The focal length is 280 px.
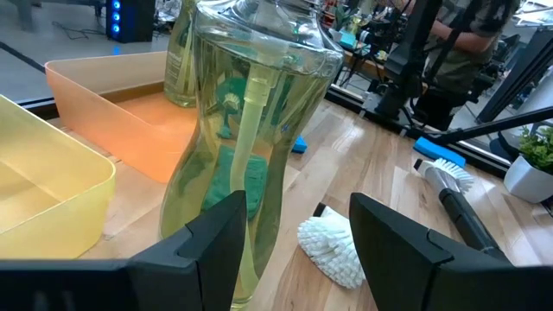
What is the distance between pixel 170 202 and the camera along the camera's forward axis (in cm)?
15.2

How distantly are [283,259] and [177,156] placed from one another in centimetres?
14.4

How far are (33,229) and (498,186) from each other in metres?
0.81

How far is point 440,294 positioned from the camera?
0.06 meters

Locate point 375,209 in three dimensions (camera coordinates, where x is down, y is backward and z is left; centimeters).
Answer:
(1.6, -8.8, -3.0)

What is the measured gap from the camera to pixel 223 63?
0.10m

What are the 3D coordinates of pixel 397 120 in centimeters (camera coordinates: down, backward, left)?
(-9.6, -71.9, -30.8)

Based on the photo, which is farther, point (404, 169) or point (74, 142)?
point (404, 169)

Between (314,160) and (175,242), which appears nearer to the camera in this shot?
(175,242)

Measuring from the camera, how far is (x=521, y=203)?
59.1 cm

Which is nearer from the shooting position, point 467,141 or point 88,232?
point 88,232

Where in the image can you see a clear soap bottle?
(246, 130)

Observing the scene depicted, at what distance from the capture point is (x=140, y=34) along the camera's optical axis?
325.4cm

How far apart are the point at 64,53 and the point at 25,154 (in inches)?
116.56

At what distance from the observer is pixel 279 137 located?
4.83 inches

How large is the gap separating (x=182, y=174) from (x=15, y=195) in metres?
0.20

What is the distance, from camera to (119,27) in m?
3.05

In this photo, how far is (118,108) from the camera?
10.80 inches
